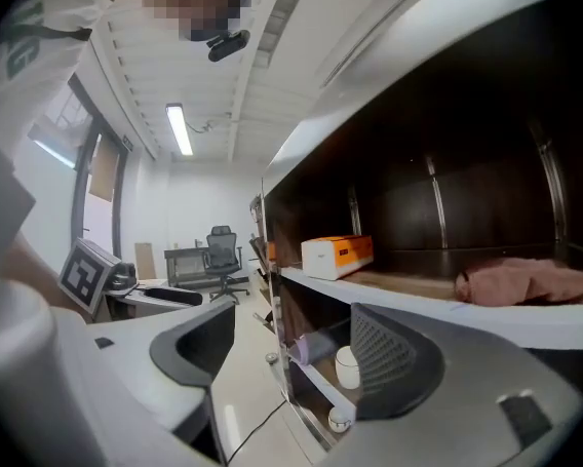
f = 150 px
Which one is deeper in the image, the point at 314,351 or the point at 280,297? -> The point at 280,297
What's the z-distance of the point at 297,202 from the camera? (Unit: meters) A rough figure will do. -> Roughly 0.57 m
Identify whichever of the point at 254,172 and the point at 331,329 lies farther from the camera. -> The point at 254,172
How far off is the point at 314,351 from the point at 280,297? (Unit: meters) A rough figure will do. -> Roughly 0.21 m
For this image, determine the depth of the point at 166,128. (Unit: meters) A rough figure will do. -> Roughly 1.92 m
